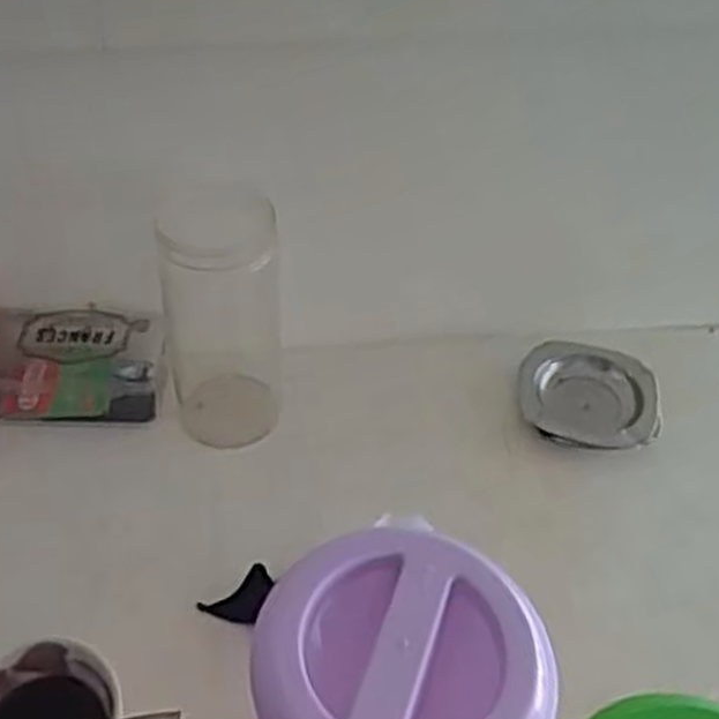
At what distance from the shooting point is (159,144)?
0.75 meters

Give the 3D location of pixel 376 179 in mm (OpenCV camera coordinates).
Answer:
(15, -163, 818)

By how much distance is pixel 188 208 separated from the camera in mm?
689

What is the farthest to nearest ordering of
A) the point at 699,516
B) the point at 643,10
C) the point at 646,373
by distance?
the point at 646,373
the point at 699,516
the point at 643,10

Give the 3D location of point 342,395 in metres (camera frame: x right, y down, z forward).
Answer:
(-0.016, 0.030, 0.821)

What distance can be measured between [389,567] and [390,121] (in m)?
0.43

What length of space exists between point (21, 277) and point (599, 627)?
52.9 centimetres

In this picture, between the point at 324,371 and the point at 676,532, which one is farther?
the point at 324,371

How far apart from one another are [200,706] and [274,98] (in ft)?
1.47

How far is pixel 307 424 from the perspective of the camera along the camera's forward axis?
2.627ft

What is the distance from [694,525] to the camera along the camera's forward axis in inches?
28.77

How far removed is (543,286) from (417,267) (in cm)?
12.6

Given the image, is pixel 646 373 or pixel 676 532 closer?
pixel 676 532

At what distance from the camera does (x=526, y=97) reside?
742 mm

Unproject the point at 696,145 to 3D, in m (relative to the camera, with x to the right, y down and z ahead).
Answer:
(0.288, -0.184, 0.786)

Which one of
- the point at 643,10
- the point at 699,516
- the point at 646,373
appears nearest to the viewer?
the point at 643,10

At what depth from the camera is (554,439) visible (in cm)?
79.2

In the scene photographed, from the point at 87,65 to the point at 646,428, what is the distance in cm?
53.9

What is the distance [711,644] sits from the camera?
681mm

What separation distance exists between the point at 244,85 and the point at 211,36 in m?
0.06

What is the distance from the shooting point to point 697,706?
1.583 feet

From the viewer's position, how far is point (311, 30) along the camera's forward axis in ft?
2.10
